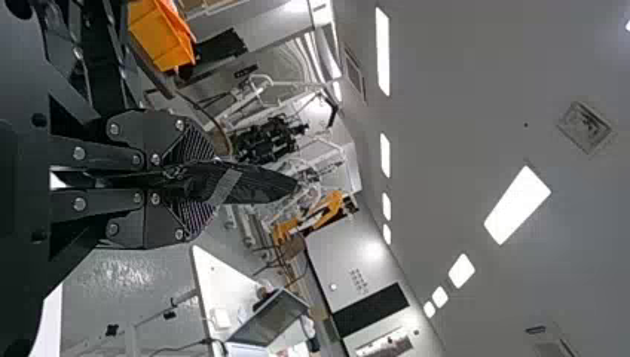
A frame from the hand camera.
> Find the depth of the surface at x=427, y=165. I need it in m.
About 4.42 m.
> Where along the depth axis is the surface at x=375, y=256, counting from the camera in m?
About 8.15 m.
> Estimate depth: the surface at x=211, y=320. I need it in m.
About 0.95 m.
